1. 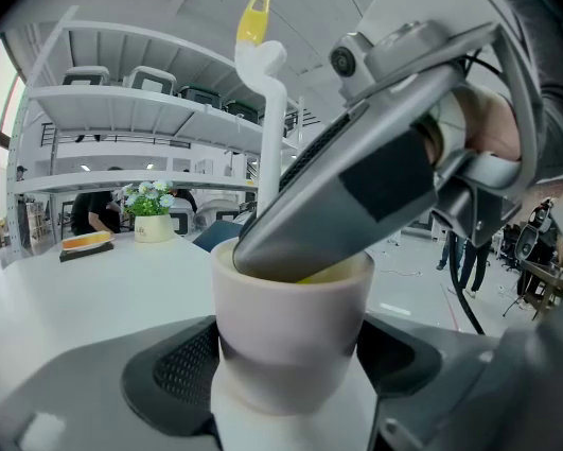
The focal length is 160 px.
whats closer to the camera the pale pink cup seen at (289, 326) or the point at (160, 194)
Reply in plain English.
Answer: The pale pink cup seen at (289, 326).
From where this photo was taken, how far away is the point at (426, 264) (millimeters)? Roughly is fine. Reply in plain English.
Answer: That's 2112 millimeters.
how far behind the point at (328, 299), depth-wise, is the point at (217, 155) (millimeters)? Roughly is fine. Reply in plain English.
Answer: It's 4417 millimeters deeper.
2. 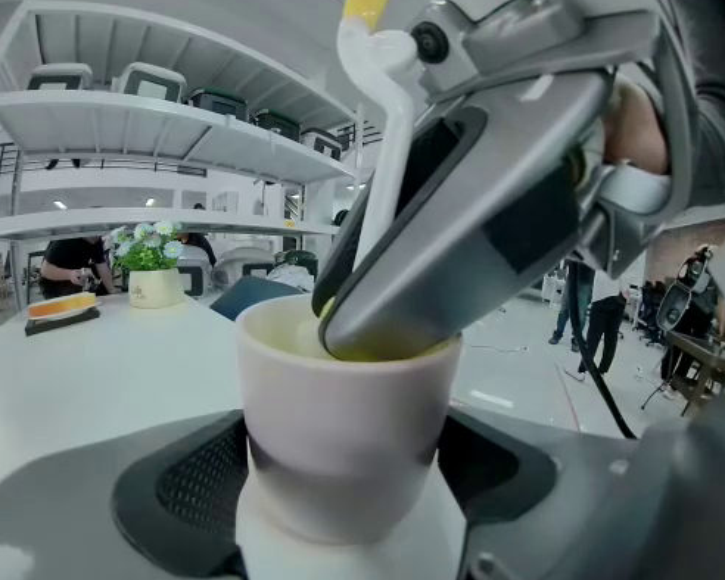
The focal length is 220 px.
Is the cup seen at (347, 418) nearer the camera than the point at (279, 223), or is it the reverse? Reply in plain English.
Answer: It looks like the cup seen at (347, 418) is nearer.
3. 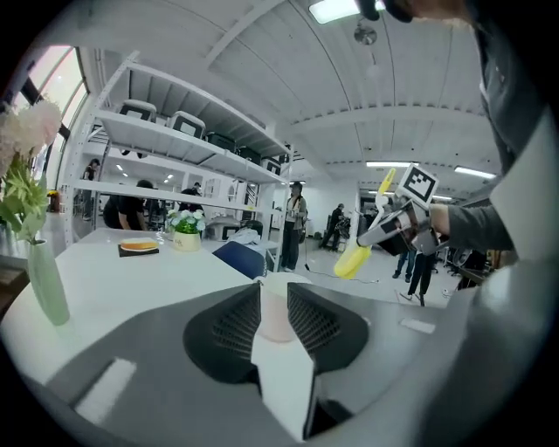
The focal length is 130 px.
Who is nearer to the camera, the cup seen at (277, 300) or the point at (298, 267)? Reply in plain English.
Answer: The cup seen at (277, 300) is in front.
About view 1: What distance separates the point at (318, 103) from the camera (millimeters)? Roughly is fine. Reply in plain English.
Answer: Somewhere near 2514 millimeters.
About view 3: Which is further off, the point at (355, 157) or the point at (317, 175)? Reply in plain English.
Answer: Probably the point at (317, 175).
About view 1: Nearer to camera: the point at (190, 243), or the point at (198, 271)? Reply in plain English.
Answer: That's the point at (198, 271).
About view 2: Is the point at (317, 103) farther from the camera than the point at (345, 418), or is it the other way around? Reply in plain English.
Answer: I think the point at (317, 103).
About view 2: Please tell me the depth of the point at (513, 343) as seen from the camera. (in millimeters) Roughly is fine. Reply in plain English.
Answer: Roughly 2268 millimeters from the viewpoint.
